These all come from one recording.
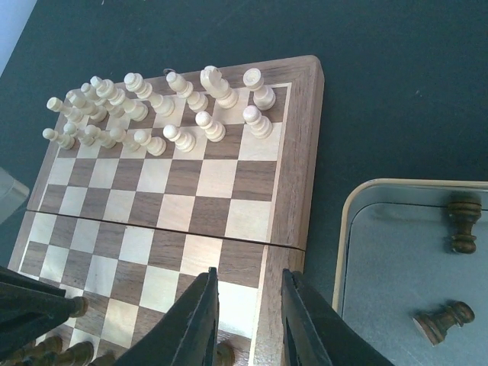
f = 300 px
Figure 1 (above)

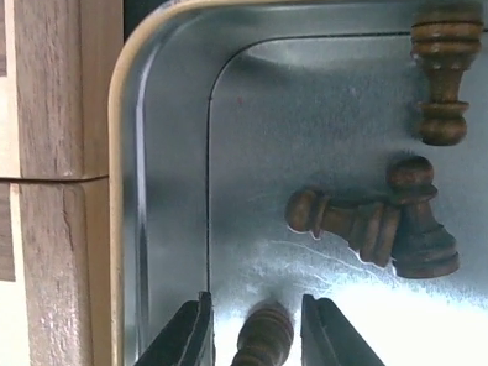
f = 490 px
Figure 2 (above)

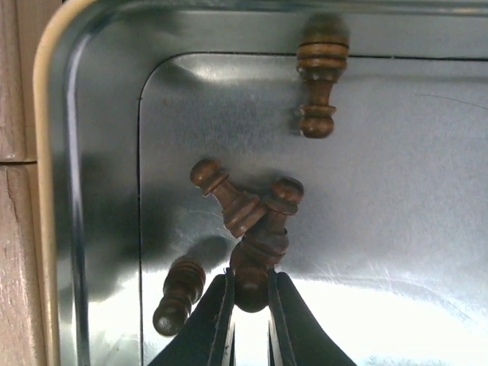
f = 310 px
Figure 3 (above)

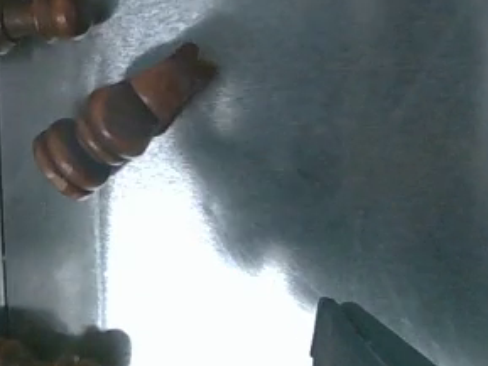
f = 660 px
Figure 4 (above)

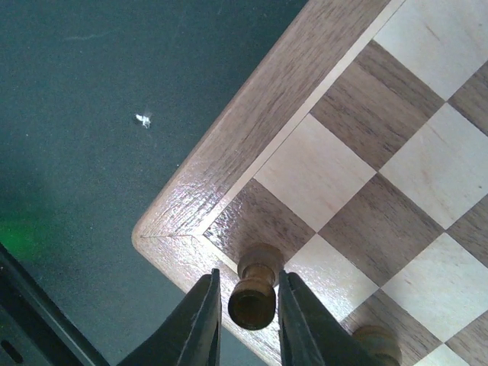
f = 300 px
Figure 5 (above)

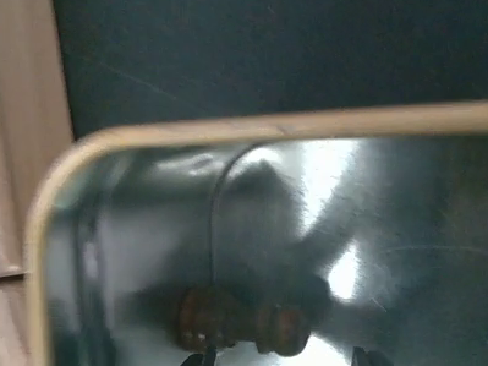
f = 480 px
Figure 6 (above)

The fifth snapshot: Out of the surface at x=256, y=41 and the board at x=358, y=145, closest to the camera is the board at x=358, y=145.
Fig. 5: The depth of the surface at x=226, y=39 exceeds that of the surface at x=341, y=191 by 2 centimeters.
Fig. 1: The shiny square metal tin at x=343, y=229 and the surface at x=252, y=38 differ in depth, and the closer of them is the shiny square metal tin at x=343, y=229.
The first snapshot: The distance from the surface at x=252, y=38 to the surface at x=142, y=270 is 23 centimeters.
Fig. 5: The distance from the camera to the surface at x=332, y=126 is 10 centimeters.
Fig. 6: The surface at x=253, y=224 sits 11 centimeters from the camera.
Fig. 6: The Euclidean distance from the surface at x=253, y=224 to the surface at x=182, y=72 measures 4 centimeters.
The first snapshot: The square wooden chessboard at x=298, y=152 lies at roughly 20 centimeters from the camera.
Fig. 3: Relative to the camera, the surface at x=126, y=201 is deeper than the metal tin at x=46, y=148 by 4 centimeters.
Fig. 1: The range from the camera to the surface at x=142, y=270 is 23 centimeters.
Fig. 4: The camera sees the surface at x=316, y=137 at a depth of 13 centimeters.
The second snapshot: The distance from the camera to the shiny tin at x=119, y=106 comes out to 9 centimeters.
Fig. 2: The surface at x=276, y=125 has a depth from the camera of 13 centimeters.
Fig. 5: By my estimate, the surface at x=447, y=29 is 9 centimeters from the camera.
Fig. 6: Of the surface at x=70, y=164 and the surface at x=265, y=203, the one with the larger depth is the surface at x=265, y=203.
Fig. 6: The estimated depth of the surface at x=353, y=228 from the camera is 10 centimeters.
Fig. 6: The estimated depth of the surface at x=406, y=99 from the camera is 10 centimeters.
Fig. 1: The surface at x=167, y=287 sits 22 centimeters from the camera.
